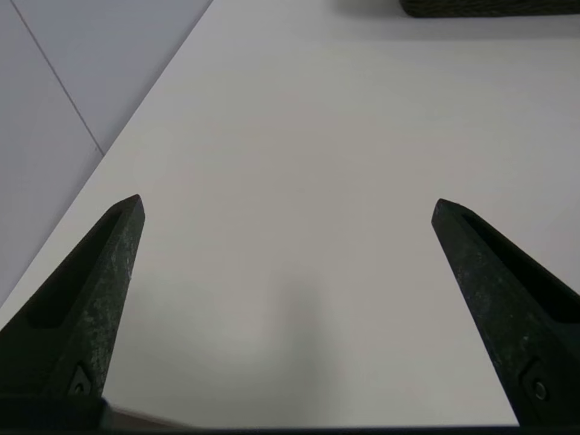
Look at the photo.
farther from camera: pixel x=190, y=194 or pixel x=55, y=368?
pixel x=190, y=194
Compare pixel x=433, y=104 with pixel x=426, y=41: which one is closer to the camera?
pixel x=433, y=104
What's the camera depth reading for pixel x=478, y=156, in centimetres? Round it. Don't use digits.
thirty centimetres
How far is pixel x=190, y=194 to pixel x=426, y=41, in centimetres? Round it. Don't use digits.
twenty-nine centimetres
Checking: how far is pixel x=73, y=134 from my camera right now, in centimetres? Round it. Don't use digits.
thirty-one centimetres
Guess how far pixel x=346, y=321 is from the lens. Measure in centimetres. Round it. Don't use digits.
twenty-two centimetres
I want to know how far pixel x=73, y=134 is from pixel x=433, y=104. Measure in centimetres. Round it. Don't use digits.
thirty centimetres
